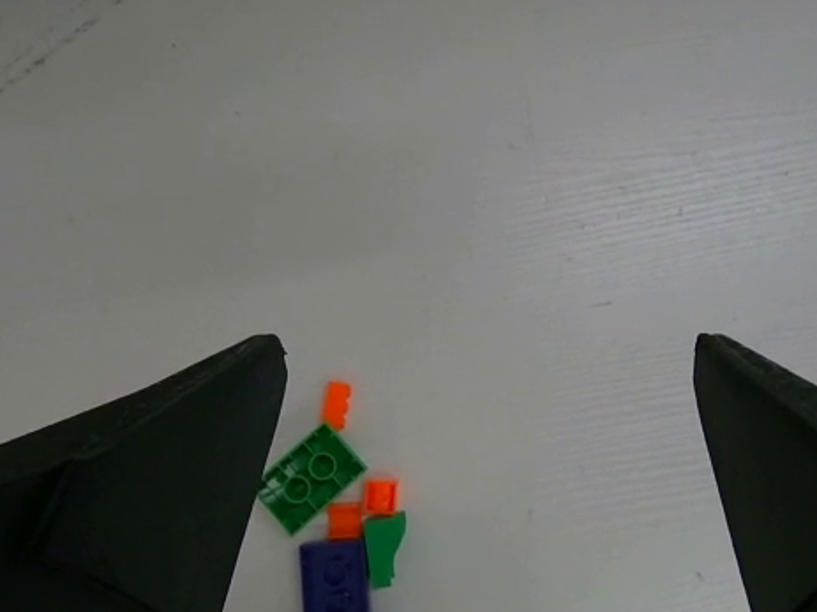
Measured from the camera's view, what's the offset of the larger green brick at column 320, row 466 from the blue brick at column 336, row 567 in left/right, up/down and forward/back? Answer in inches. Count right and up and forward as positive. Return JSON.
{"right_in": -0.3, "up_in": 2.0, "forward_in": 0.0}
From this view, does the larger green brick at column 320, row 466 appear wider than 1.7 in? Return JSON.
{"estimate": false}
